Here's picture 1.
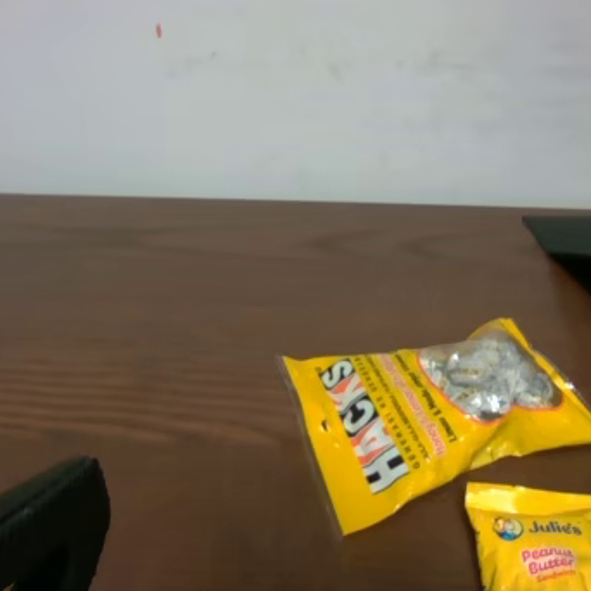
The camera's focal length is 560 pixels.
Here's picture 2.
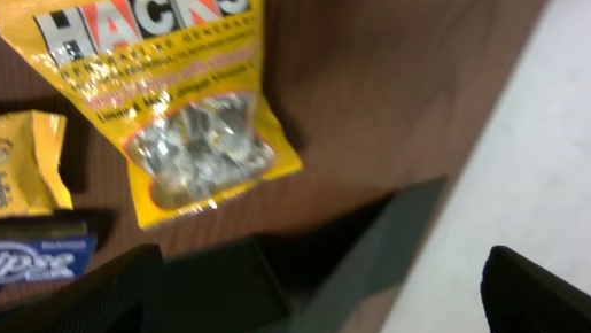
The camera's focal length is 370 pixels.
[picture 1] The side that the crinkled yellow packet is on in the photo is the right.
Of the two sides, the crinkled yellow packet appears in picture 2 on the left.
